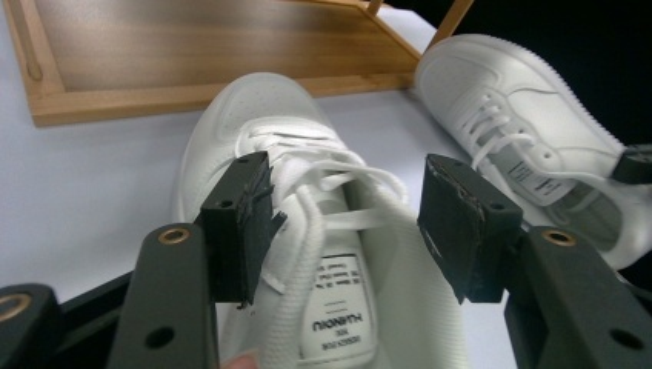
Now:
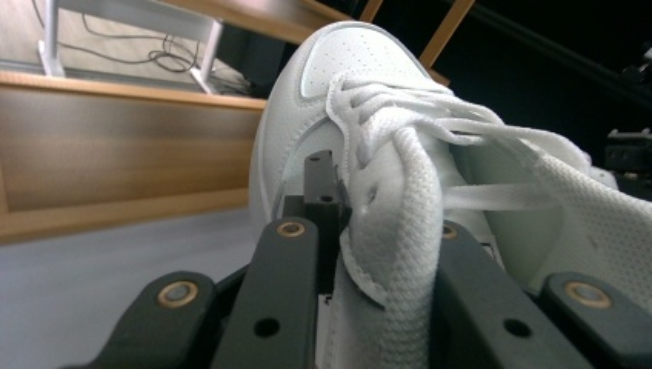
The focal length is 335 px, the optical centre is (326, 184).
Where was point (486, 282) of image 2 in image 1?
on the gripper
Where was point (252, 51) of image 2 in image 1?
out of view
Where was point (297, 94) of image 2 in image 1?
moved
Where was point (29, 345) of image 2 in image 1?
[107, 216]
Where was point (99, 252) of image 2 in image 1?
[159, 136]
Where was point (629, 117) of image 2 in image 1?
out of view
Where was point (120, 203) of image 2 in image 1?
[174, 88]
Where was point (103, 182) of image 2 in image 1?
[154, 67]
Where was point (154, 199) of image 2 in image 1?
[208, 85]
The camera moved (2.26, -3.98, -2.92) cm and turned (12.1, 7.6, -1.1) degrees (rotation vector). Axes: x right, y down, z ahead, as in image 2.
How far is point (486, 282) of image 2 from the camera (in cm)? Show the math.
Match in image 1: it moves with the camera, so can't triangulate
Estimated depth ≈ 6.0 cm
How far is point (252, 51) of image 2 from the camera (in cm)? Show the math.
Match in image 1: out of view, so can't triangulate
Estimated depth ≈ 211.0 cm
